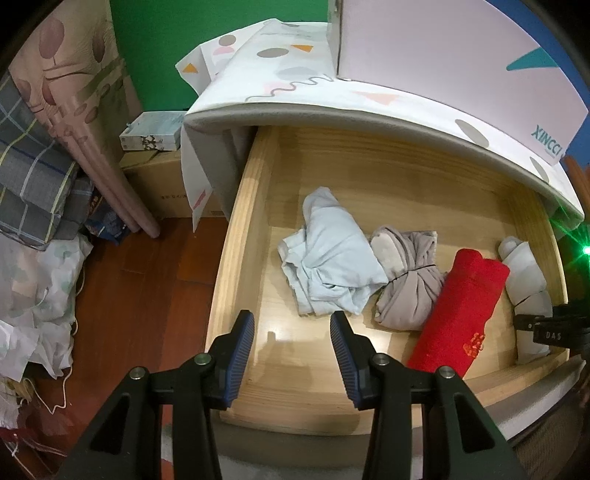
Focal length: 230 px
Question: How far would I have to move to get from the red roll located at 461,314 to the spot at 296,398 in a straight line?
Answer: About 138 mm, straight-line.

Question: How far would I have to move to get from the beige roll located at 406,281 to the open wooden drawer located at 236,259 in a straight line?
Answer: About 134 mm, straight-line.

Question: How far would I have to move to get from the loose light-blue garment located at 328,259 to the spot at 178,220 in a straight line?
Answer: About 578 mm, straight-line.

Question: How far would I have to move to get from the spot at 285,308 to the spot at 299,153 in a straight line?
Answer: About 191 mm, straight-line.

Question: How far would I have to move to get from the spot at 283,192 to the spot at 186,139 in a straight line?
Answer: About 129 mm, straight-line.

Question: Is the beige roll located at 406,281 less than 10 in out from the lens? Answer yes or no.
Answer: yes

